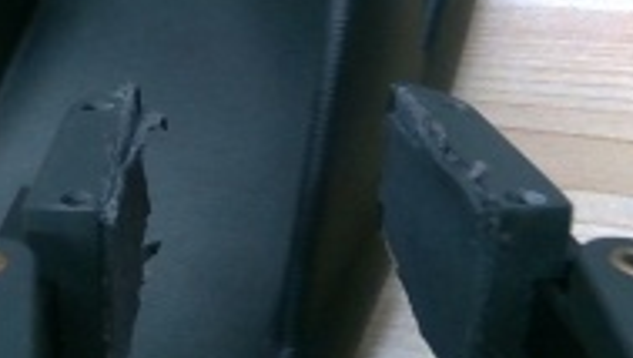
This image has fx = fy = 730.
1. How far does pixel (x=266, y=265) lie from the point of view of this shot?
It's about 0.148 metres away.
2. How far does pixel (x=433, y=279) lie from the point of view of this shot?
It's about 0.088 metres away.
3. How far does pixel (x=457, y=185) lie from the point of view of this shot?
It's about 0.080 metres away.
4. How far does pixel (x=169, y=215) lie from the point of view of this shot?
It's about 0.155 metres away.
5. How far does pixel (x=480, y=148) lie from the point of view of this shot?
It's about 0.085 metres away.
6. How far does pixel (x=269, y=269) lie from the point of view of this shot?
It's about 0.148 metres away.
